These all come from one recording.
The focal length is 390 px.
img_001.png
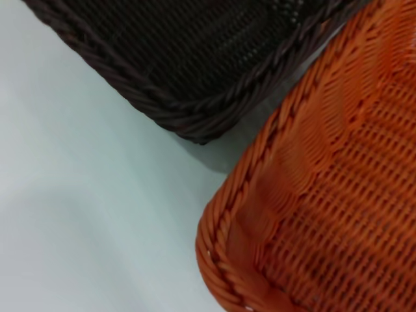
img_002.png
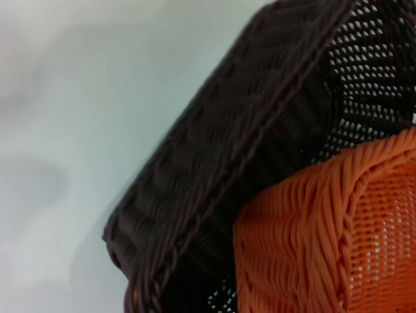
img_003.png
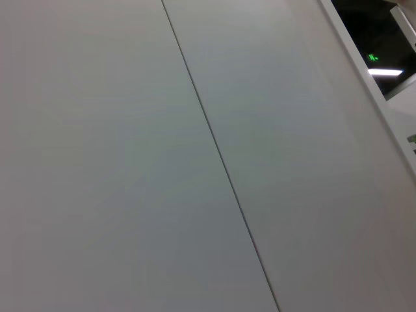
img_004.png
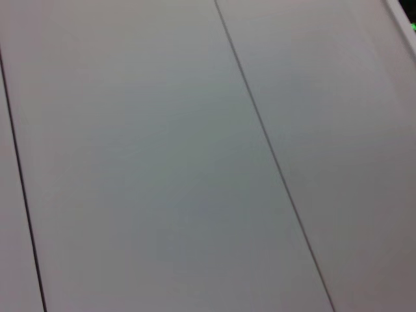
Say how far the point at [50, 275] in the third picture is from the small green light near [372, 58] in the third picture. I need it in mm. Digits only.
4051

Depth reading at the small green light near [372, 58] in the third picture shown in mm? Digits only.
3950

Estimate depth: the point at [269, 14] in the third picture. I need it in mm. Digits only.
939

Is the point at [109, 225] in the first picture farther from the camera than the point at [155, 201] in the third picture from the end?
Yes

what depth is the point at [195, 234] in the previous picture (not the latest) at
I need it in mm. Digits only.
615

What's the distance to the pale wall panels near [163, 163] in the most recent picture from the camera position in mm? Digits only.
574

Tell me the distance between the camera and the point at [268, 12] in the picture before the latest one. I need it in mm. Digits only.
941

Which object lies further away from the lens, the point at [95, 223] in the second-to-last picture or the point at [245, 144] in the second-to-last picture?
point at [245, 144] in the second-to-last picture

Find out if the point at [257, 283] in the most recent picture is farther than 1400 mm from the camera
No

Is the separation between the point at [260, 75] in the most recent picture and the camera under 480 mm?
No

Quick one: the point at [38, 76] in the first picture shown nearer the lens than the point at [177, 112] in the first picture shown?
No

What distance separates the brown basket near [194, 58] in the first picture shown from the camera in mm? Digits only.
315

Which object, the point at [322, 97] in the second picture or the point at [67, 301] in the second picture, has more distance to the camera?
point at [322, 97] in the second picture

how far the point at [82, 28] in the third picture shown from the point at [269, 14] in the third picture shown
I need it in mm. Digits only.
465

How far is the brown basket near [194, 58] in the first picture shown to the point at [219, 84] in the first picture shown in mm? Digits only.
31

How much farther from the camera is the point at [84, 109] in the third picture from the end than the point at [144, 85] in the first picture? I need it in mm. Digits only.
40

